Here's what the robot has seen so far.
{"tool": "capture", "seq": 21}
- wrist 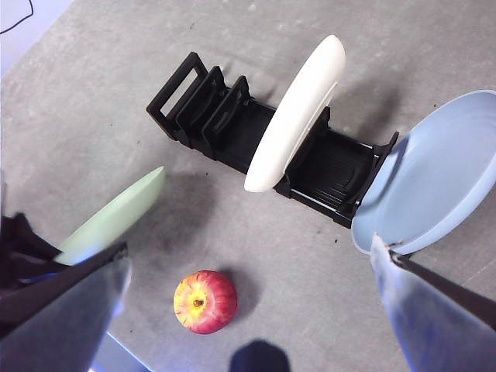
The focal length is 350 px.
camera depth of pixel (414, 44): 54 centimeters
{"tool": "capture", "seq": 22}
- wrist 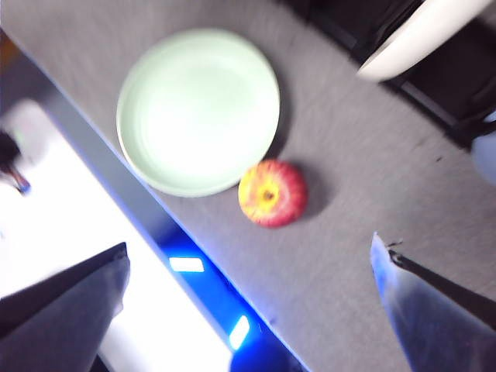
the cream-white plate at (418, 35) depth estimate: 25 centimeters
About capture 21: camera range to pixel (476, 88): 49 centimeters
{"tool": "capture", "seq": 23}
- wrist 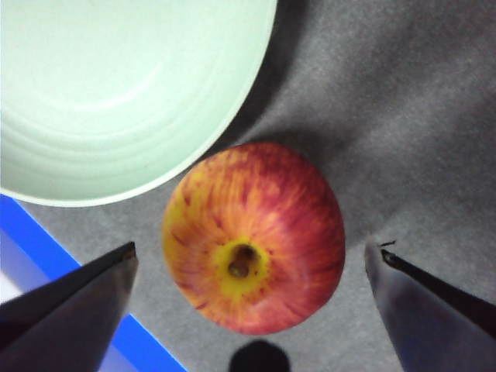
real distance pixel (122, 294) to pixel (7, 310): 4 centimeters
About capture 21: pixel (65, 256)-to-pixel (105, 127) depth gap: 25 centimeters
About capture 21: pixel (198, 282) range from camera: 40 centimeters
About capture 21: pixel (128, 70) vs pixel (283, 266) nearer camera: pixel (283, 266)
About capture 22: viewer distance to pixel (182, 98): 44 centimeters
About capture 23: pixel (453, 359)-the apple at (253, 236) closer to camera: pixel (453, 359)
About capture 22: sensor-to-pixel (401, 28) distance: 29 centimeters
